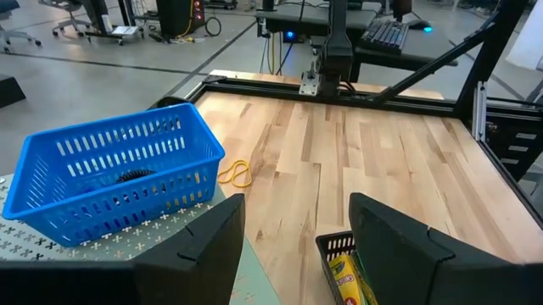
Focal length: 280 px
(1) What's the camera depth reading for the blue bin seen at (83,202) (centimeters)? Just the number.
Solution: 19.7
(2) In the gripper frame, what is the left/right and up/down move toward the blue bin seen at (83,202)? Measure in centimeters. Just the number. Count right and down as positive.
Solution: -14.8, 4.4
